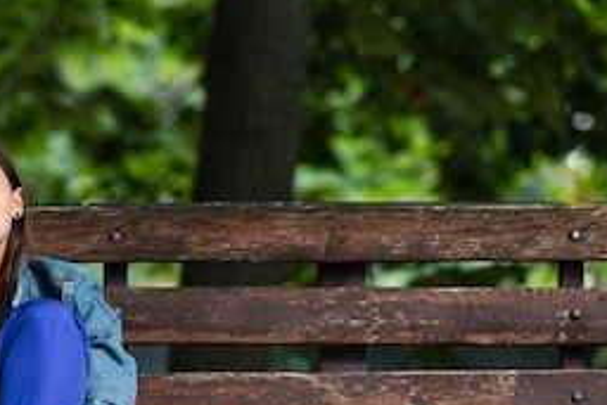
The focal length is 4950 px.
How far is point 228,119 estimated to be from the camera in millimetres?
14482

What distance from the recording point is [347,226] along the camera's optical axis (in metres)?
11.3

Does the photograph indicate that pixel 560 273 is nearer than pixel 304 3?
Yes

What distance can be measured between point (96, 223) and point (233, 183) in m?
3.29

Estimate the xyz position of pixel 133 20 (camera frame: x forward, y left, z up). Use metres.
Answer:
(20.69, 0.71, 0.76)

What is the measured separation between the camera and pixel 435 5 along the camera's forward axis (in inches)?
712

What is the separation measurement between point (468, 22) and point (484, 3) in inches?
3.5

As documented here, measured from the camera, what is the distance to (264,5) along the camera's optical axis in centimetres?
1455

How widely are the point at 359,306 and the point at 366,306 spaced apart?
0.06ft

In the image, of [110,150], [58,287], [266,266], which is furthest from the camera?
[110,150]

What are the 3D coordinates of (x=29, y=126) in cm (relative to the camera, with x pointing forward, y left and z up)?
(1982, 110, 30)

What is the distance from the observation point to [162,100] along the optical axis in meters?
26.2

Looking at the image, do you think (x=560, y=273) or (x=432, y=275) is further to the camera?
(x=432, y=275)

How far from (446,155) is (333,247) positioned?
8.19 meters

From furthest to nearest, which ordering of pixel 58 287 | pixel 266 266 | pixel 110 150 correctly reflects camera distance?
pixel 110 150, pixel 266 266, pixel 58 287

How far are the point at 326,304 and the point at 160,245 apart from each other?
0.41 meters

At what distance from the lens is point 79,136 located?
1991 cm

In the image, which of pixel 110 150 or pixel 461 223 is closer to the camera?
pixel 461 223

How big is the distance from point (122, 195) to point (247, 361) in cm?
575

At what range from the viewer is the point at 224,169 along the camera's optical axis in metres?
14.5

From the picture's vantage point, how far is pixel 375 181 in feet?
95.9

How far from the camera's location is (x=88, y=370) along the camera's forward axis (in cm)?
1035

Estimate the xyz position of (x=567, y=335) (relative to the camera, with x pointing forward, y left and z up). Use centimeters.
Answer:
(1137, -61, -30)
